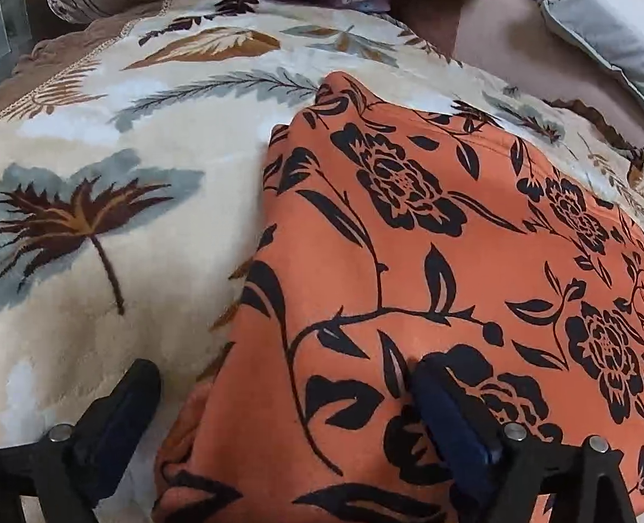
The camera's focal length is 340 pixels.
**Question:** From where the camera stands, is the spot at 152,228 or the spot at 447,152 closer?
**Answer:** the spot at 152,228

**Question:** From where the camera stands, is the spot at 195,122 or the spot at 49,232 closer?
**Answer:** the spot at 49,232

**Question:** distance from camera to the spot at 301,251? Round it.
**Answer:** 11 cm

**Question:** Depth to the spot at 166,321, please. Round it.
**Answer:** 12 cm

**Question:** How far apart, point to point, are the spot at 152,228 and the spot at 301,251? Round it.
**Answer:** 8 cm

